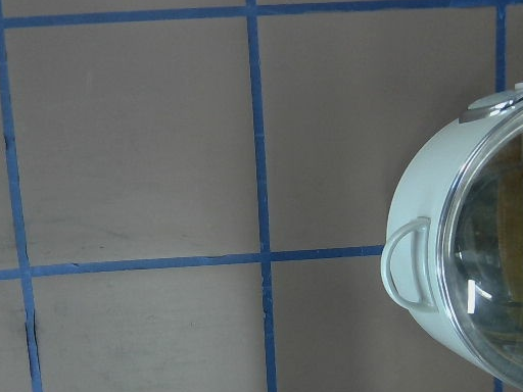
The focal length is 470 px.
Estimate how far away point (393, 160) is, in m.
0.469
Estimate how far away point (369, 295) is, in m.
0.483
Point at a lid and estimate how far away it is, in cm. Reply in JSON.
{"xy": [509, 241], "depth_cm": 43.0}
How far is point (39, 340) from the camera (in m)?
0.476
